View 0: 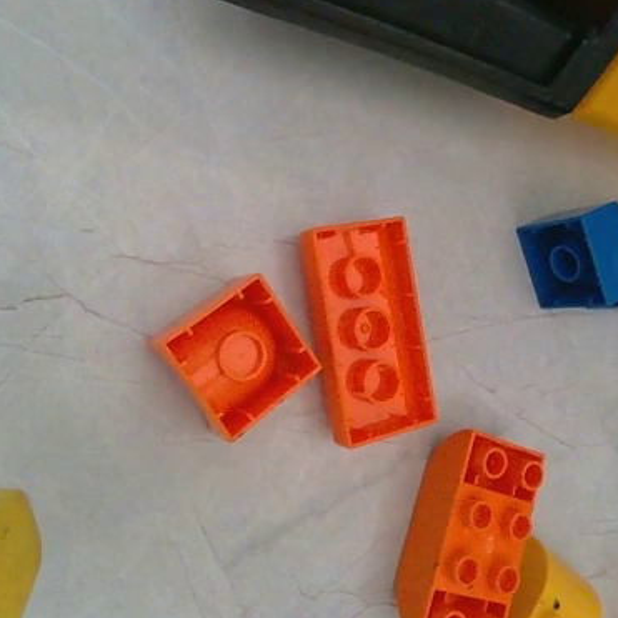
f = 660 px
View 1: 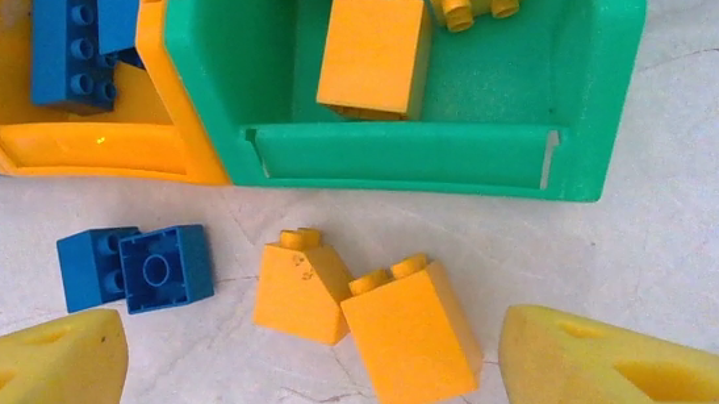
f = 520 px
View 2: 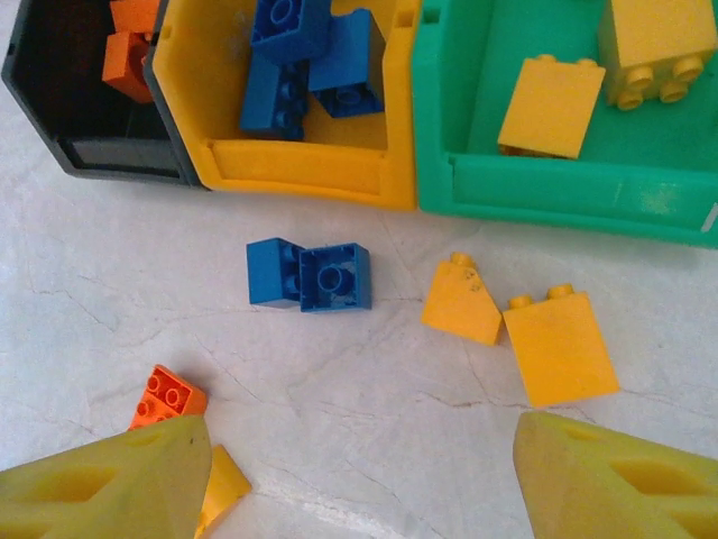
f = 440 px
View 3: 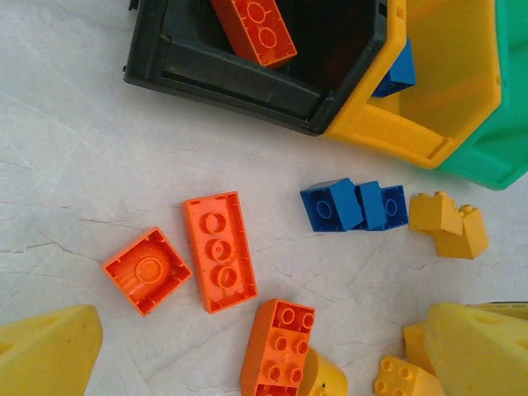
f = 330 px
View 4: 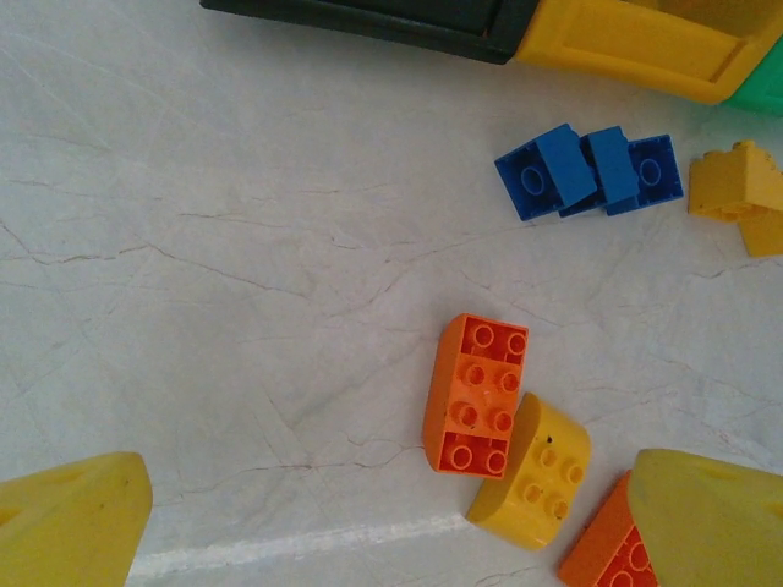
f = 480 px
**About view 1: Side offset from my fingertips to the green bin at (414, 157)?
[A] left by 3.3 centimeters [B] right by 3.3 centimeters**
B

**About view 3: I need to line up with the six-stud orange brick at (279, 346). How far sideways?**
Right by 1.1 centimeters.

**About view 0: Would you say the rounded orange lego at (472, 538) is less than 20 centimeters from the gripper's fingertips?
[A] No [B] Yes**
B

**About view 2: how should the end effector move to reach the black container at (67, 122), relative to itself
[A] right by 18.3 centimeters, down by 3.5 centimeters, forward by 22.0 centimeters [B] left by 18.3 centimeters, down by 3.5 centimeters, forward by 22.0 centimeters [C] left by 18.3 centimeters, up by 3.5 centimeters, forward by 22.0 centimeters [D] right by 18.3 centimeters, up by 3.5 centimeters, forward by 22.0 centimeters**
C

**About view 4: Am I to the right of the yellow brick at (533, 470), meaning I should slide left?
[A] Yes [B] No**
B

